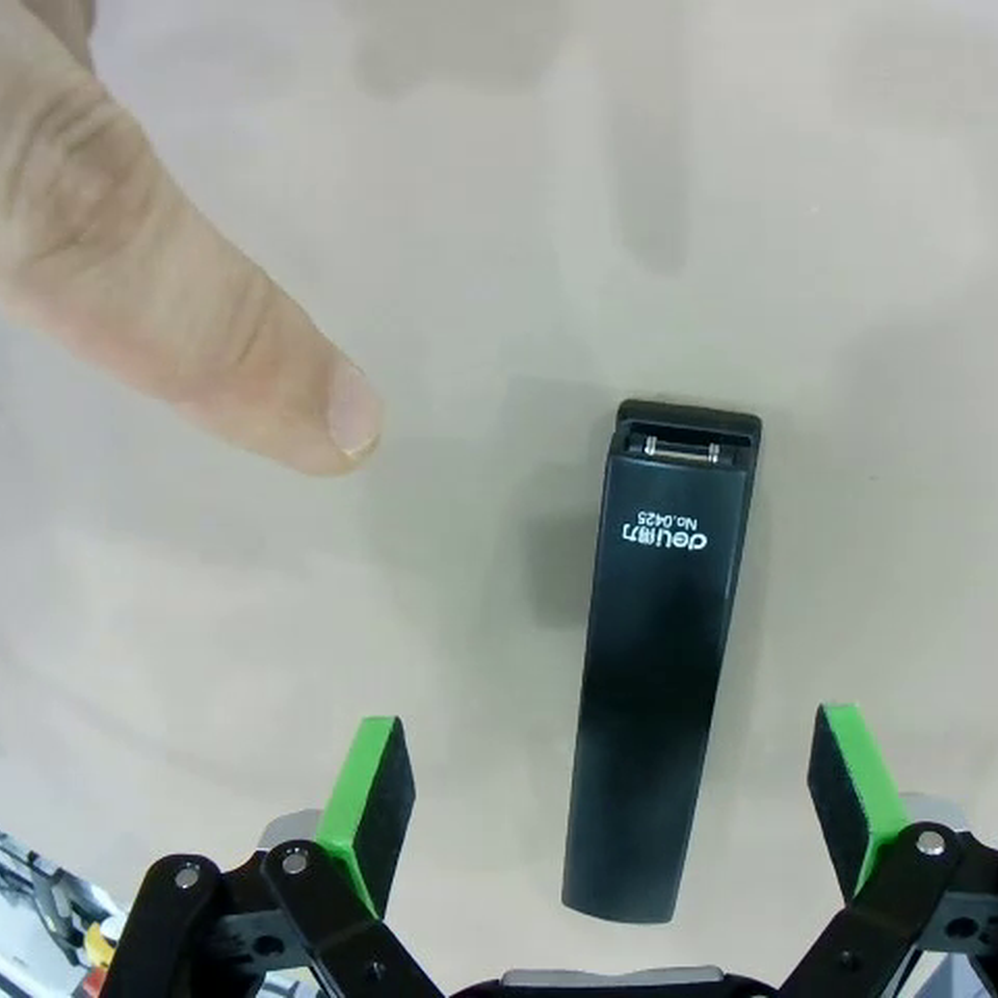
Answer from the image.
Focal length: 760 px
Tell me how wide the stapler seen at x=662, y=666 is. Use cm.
2.7
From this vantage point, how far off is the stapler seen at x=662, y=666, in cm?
14.7
